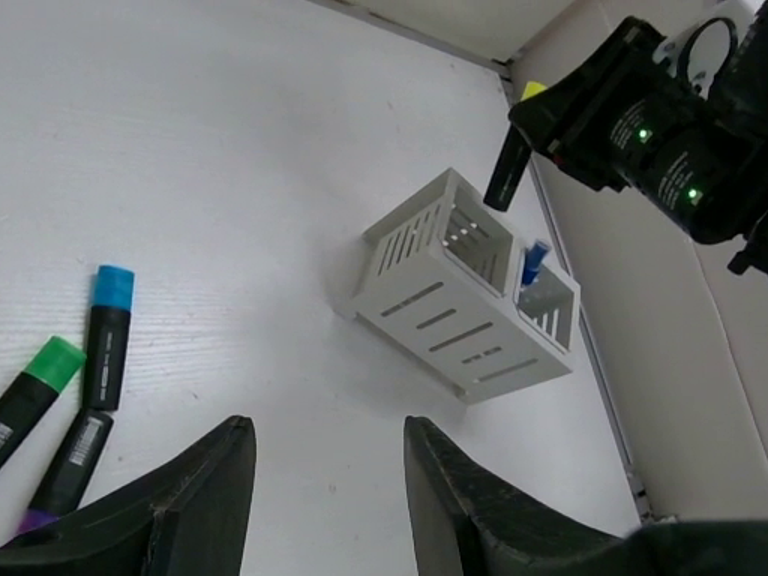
Prompt: width of the blue-capped marker at (108, 335), in millimetres? No need to be exact.
Response: 26 mm

Prompt: Give me a length estimate for the blue-capped marker at (108, 335). (Unit: millimetres) No need to be exact.
Response: 102 mm

